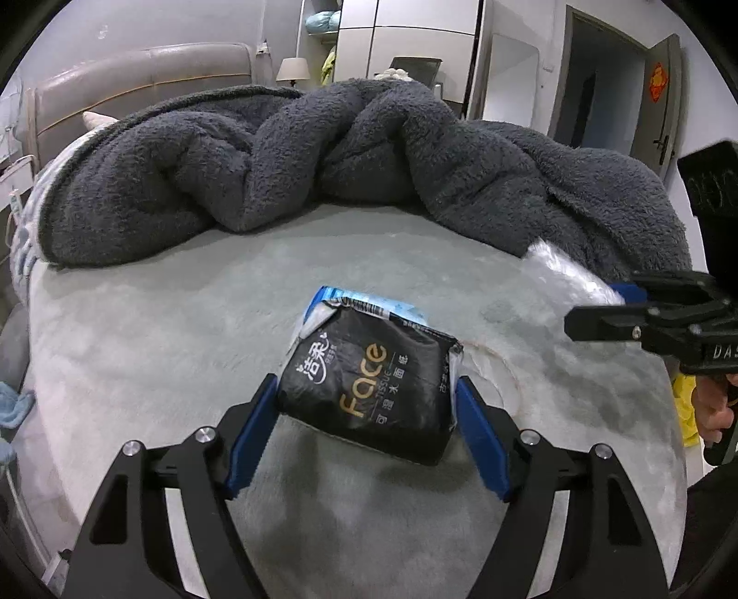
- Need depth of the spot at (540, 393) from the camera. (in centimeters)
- The spot at (540, 393) appears at a camera distance of 15.0 cm.
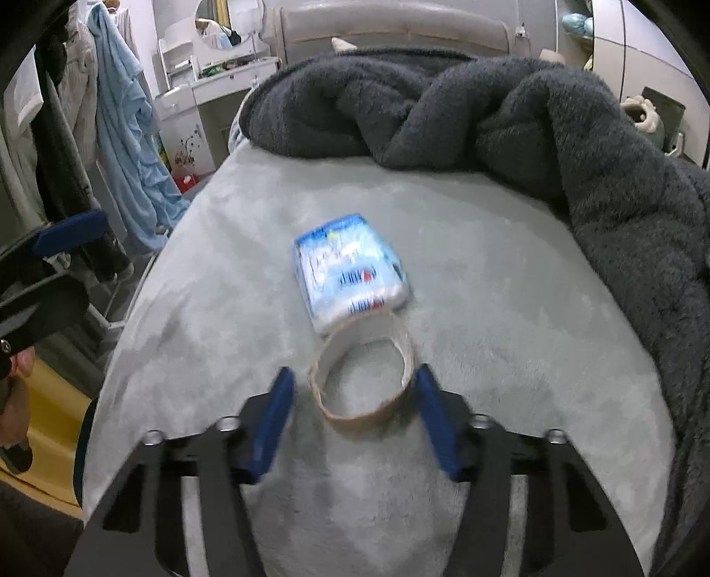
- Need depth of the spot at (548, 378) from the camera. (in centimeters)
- The spot at (548, 378) appears at a camera distance of 11.4 cm.
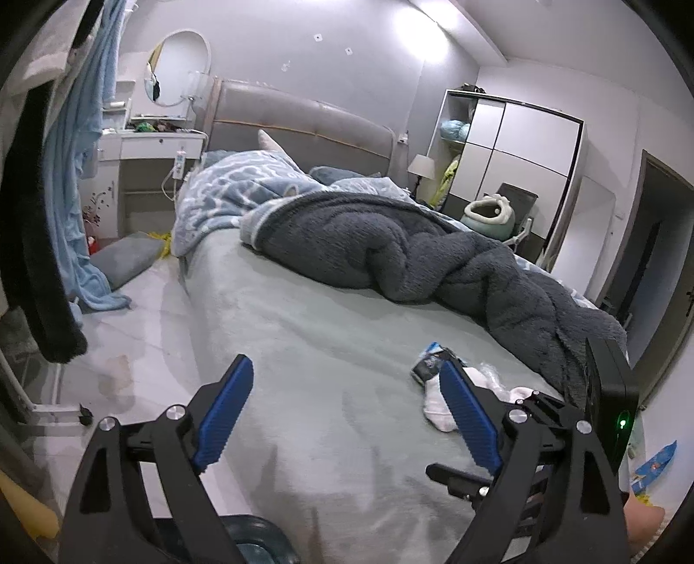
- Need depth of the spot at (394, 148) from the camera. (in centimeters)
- The spot at (394, 148) appears at a camera distance of 208.9 cm.
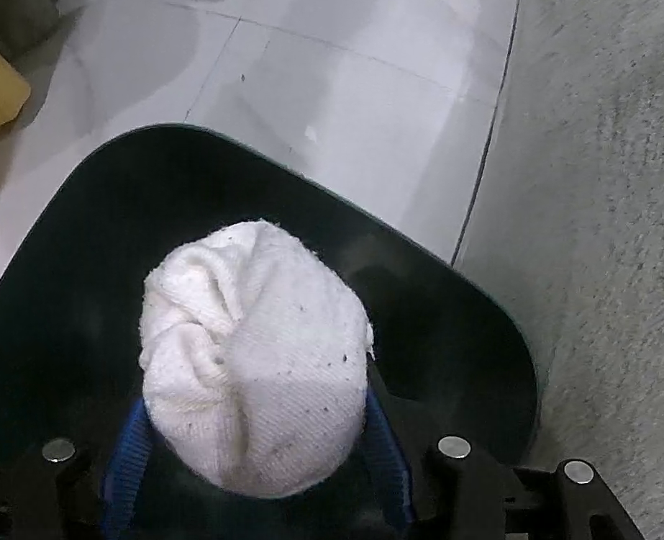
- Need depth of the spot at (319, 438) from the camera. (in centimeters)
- The spot at (319, 438) appears at a camera distance of 8.8 cm.
